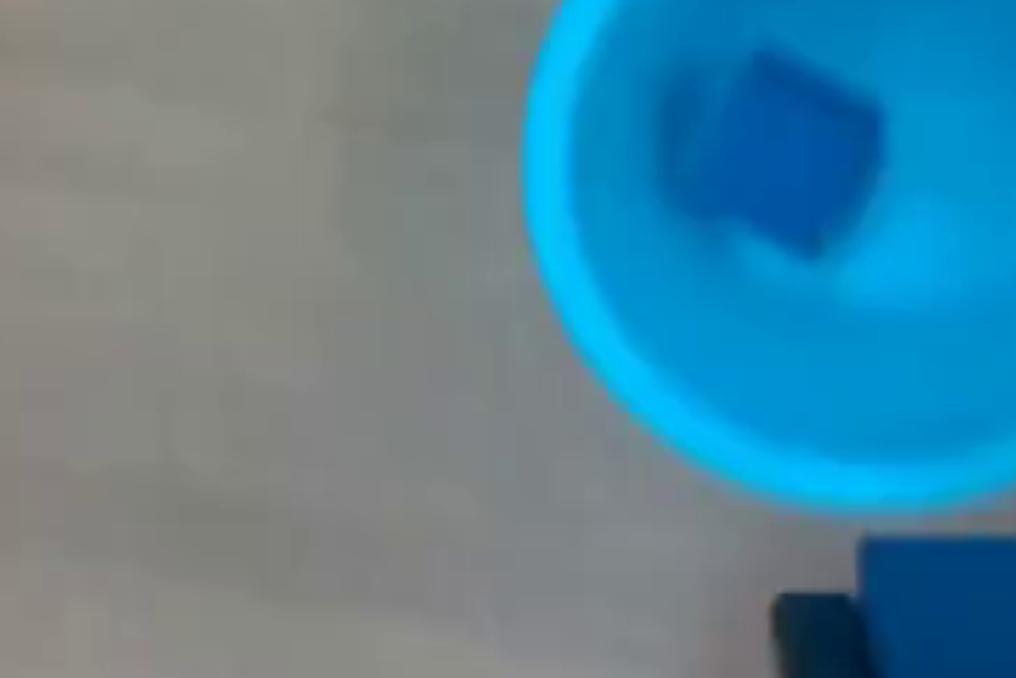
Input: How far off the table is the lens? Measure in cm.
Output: Around 31.8 cm.
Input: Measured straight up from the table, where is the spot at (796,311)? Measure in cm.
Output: Around 1.7 cm.
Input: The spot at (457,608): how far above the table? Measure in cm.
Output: Around 0.0 cm.
